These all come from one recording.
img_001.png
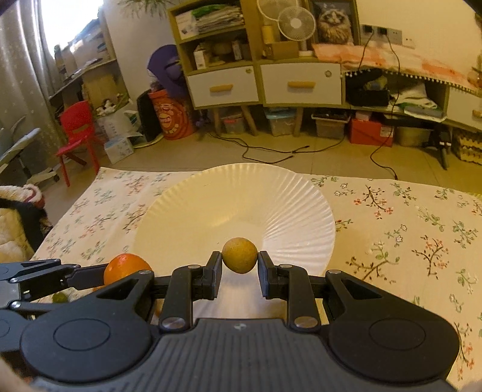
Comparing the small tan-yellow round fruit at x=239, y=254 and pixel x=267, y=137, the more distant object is pixel x=267, y=137.
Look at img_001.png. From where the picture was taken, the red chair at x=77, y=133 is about one hundred twenty-six centimetres away.
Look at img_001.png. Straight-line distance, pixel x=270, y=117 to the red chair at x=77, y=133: one hundred thirty-five centimetres.
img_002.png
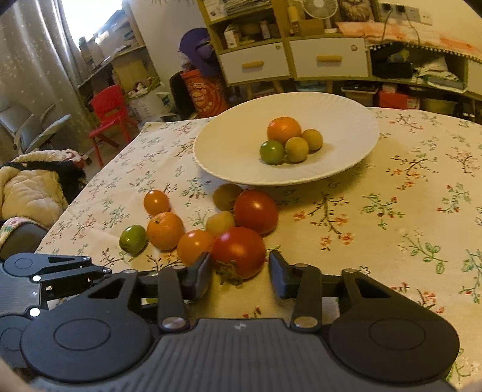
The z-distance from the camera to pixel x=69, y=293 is thirteen centimetres.
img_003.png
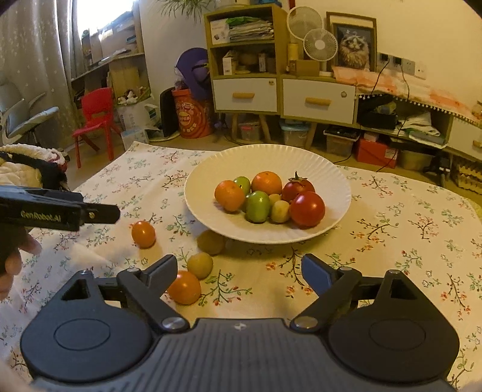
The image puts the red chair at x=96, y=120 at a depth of one hundred thirty-one centimetres.
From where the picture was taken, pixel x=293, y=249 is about twenty-three centimetres away.
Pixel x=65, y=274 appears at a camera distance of twenty-two centimetres.
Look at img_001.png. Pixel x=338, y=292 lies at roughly seven centimetres from the camera.
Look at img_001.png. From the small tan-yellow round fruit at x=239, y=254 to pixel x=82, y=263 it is twenty-eight centimetres.
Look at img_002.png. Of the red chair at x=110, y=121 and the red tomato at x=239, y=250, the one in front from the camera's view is the red tomato.
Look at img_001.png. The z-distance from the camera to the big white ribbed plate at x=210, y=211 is twenty-eight centimetres.
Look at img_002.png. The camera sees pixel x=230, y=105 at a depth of one hundred thirty-seven centimetres.
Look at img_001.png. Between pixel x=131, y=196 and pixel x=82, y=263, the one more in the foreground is pixel x=82, y=263.
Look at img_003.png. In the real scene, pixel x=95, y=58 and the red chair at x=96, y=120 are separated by one hundred six centimetres, point to point.
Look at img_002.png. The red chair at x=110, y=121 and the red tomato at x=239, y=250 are one hundred sixty centimetres apart.
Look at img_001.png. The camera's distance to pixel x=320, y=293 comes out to nine centimetres.
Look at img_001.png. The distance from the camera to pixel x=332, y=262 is twenty-one centimetres.
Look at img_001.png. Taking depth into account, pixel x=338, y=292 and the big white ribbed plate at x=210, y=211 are twenty-two centimetres apart.
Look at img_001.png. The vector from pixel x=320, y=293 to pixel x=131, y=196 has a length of thirty-seven centimetres.
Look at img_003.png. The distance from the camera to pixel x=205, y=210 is twenty-five centimetres.
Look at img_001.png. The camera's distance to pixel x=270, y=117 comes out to one hundred four centimetres.
